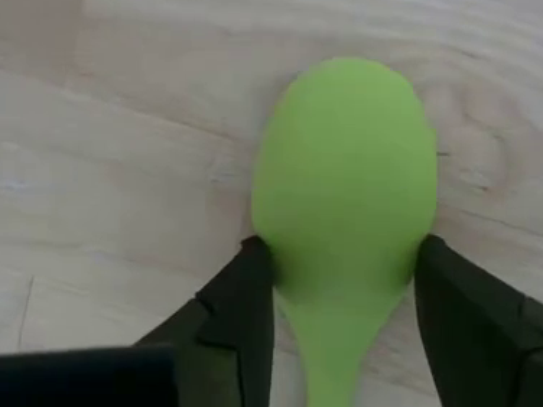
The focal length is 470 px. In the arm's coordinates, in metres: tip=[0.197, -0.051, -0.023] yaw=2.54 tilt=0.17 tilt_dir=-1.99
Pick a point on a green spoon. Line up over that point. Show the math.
Green spoon: pixel (344, 191)
Where the gripper would land: (344, 255)
Error right in the image ≈ -0.001 m
Error up in the image ≈ 0.019 m
Image right, in the arm's axes = (cos(yaw), sin(yaw)) = (cos(2.54), sin(2.54)) = (-0.824, 0.566)
Image up, in the arm's axes = (-sin(yaw), cos(yaw)) = (-0.566, -0.824)
Move = error right × image right + error up × image up = -0.001 × (-0.824, 0.566) + 0.019 × (-0.566, -0.824) = (-0.010, -0.016) m
Target = tip + move = (0.197, -0.051) + (-0.010, -0.016) = (0.187, -0.067) m
Length of the move = √((-0.010)² + (-0.016)²) = 0.019 m
Lined up before the move (within 0.02 m)? 0.019 < 0.02, so yes
